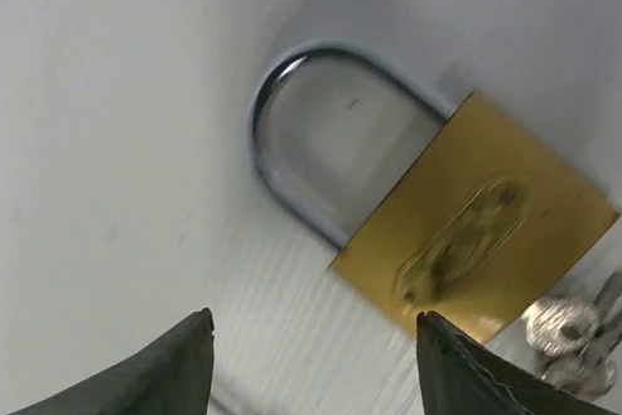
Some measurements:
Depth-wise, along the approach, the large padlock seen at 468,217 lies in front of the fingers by 2 cm.
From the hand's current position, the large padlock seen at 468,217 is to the right.
